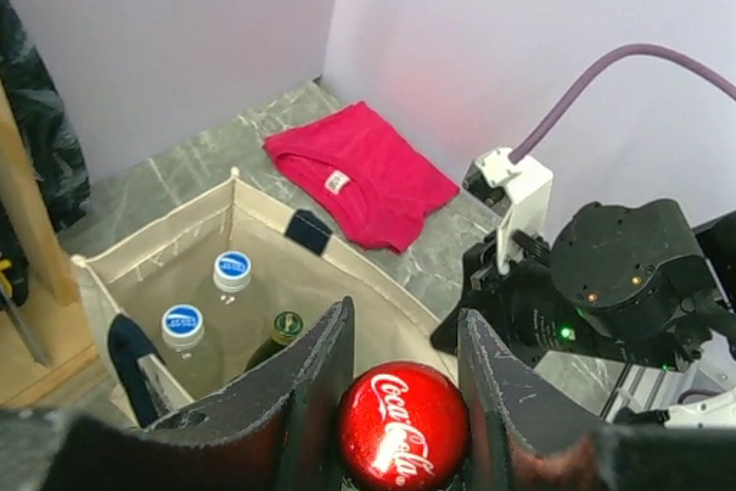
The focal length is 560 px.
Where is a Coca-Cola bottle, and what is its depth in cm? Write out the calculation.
Pixel: (403, 424)
Edge pixels: (343, 472), (460, 473)
Apparent span = √((460 - 343)² + (473 - 472)²) = 117 px
Real span ≈ 2.3 cm
Distance from the camera = focal length · real span / apparent span = 560 · 2.3 / 117 = 11.0 cm
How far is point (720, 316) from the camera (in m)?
0.284
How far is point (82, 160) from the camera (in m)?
0.592
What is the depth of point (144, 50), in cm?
66.7
